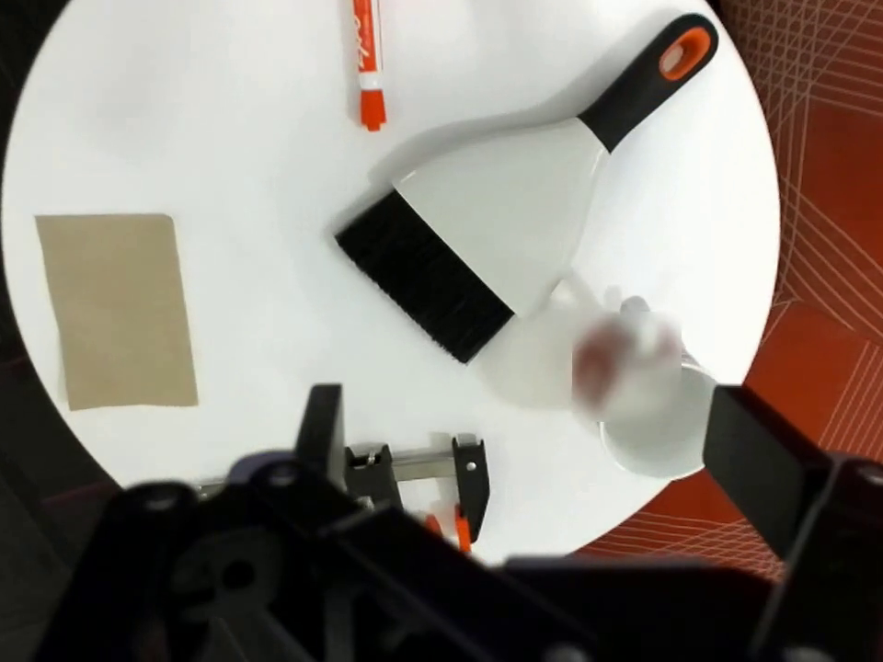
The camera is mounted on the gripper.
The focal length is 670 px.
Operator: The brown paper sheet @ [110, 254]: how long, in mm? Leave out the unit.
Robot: 160
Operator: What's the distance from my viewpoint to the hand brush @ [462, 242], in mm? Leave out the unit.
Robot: 494
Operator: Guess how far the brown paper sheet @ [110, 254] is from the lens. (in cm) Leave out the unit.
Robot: 51.9
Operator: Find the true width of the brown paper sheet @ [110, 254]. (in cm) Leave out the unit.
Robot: 10.1
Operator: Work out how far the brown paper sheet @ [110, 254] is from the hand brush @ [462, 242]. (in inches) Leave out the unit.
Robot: 10.6
